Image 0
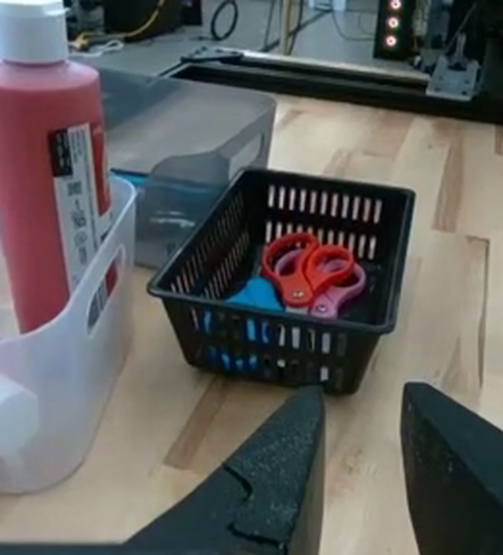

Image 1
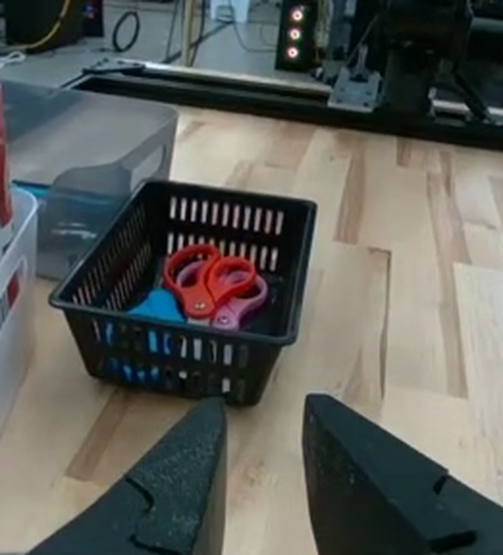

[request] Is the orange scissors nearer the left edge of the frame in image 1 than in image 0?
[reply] Yes
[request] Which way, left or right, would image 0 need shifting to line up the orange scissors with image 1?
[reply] Left
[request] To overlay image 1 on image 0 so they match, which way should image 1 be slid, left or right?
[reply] Right
